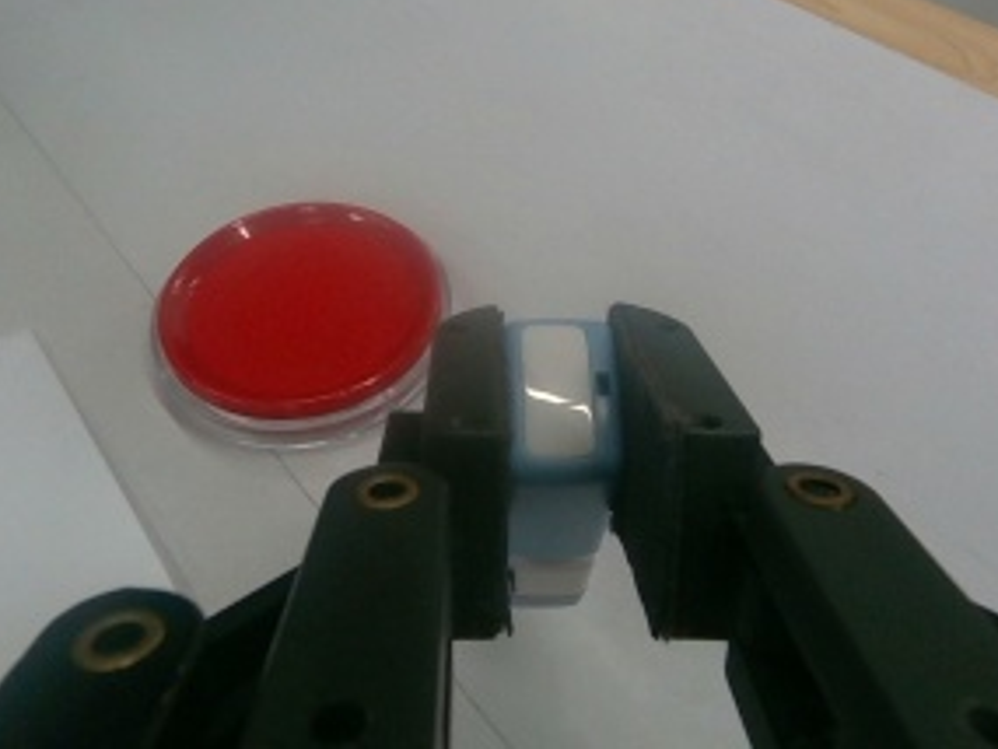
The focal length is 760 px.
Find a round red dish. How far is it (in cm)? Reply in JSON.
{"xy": [302, 302], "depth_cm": 20.7}
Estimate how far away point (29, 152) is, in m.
0.267
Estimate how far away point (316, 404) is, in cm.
18.2
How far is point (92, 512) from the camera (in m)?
0.179
